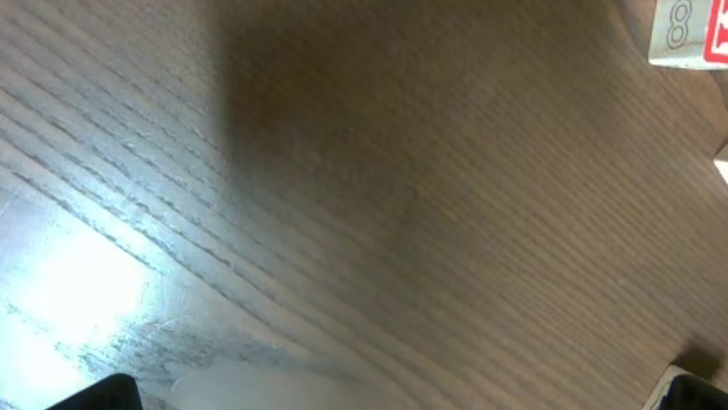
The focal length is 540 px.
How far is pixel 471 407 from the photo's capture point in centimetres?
24.3

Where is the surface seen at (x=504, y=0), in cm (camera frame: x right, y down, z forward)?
(5.5, -7.9, 20.6)

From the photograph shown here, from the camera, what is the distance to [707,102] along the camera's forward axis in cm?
23.4

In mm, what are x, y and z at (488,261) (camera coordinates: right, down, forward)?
(54, 24, 228)

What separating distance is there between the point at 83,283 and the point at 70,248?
0.044 ft

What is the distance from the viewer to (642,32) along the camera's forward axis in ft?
0.723

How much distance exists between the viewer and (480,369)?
240mm

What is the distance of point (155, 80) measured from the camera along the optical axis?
187mm

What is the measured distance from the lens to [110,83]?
0.606 ft

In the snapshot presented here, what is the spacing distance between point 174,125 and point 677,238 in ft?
0.742

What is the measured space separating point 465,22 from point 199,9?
0.095 metres

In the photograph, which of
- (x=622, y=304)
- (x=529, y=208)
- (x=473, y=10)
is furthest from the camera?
(x=622, y=304)

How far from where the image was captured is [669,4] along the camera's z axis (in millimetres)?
213

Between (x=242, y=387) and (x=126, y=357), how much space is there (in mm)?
45

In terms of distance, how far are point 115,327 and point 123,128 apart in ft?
0.240

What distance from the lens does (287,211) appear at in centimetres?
20.6

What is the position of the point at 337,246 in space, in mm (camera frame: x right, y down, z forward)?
(-10, 16, 213)

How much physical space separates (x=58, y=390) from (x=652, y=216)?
0.845 ft

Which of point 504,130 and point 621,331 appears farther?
point 621,331

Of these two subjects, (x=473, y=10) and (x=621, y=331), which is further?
(x=621, y=331)

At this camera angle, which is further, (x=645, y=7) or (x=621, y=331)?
(x=621, y=331)

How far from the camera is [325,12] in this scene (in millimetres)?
193

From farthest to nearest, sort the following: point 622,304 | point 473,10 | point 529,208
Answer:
point 622,304
point 529,208
point 473,10
